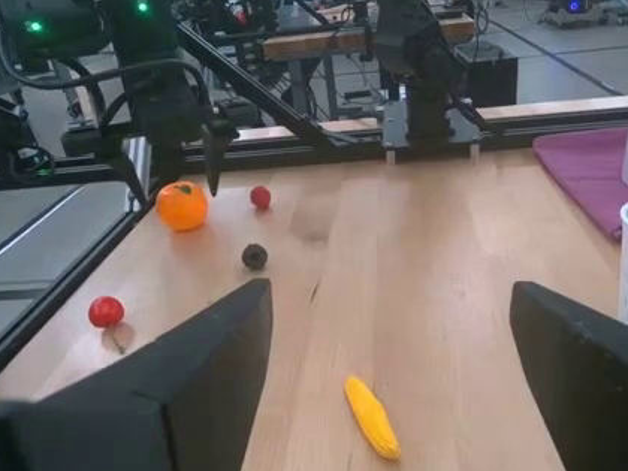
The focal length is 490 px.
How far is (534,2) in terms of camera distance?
15.553 feet

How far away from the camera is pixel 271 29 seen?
2068 millimetres

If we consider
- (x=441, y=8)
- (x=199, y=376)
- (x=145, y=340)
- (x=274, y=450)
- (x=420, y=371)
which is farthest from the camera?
(x=441, y=8)

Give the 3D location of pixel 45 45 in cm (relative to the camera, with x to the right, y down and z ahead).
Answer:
(-21.7, -15.5, 40.5)

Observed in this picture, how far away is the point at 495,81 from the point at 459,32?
672mm

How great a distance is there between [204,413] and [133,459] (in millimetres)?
18

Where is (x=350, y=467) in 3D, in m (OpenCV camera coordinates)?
(0.021, 0.128, 0.267)

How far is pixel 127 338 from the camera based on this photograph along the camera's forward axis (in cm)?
40.2

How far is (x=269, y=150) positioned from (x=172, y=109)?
25.6 cm

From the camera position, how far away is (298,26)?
6.596ft

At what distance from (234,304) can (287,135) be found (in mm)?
646

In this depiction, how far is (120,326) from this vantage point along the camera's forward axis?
0.418 metres

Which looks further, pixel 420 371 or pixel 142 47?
pixel 142 47

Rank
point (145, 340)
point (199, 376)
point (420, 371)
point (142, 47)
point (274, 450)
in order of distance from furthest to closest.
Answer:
point (142, 47)
point (145, 340)
point (420, 371)
point (274, 450)
point (199, 376)

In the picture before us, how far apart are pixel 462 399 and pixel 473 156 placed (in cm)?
39.4

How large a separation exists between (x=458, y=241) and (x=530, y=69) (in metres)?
3.795

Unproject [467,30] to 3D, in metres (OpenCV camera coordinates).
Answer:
(0.569, -0.758, 1.730)

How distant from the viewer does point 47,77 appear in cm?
41.8

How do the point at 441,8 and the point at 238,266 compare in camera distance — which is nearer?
the point at 238,266

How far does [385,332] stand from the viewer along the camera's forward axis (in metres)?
0.358

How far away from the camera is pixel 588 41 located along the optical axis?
14.086ft

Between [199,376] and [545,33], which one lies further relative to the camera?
[545,33]

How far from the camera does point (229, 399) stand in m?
0.078
